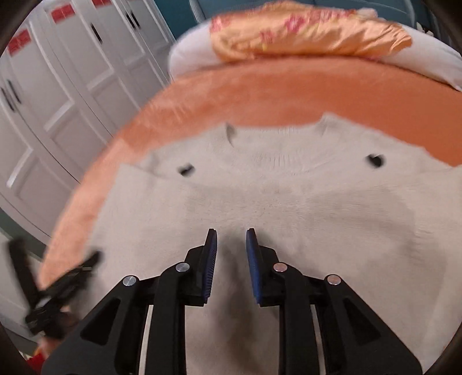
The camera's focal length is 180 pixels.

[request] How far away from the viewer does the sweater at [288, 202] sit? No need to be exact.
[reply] 6 in
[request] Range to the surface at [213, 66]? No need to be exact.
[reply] 25 in
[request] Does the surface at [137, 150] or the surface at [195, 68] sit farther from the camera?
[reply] The surface at [195, 68]
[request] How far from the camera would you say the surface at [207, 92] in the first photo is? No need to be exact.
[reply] 17 in
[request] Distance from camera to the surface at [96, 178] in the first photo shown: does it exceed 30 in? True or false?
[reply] False
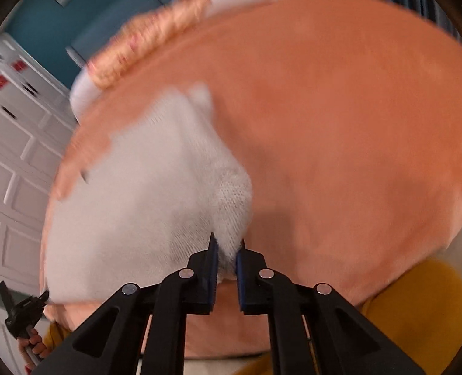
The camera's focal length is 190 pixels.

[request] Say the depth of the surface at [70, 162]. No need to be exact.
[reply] 21 in
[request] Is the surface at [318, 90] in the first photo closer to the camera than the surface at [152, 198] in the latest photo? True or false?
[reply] False
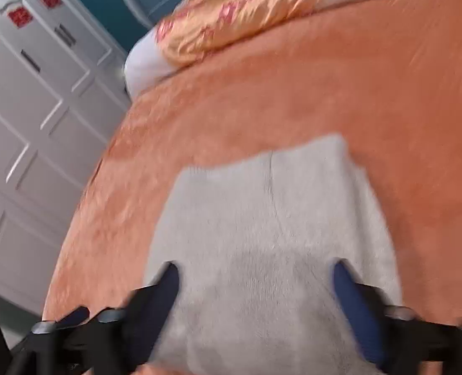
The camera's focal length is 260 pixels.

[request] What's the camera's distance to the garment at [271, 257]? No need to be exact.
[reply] 8 in
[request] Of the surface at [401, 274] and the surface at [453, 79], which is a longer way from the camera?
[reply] The surface at [453, 79]
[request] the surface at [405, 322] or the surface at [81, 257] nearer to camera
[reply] The surface at [405, 322]
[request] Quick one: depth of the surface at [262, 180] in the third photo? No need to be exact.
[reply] 10 in
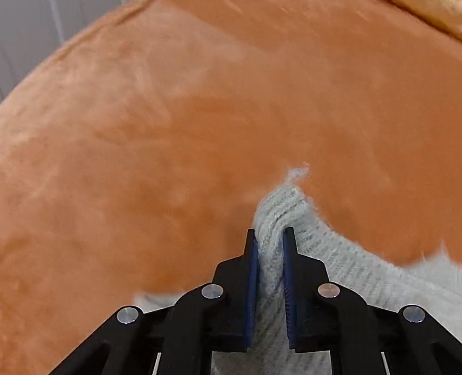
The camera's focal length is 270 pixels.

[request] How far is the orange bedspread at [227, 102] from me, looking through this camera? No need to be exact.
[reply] 10 in
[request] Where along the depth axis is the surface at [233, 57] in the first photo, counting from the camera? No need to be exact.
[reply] 22 in
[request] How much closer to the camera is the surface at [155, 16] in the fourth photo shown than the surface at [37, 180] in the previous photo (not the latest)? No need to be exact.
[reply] 31 in
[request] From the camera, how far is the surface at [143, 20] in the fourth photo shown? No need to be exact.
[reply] 13 in
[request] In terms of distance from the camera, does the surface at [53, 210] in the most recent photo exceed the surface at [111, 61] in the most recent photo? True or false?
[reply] False
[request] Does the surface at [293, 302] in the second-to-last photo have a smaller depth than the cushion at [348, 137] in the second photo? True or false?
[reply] False
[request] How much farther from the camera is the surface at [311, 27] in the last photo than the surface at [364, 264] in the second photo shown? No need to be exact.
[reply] 11 in
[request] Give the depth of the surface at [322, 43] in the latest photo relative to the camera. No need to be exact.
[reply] 13 in
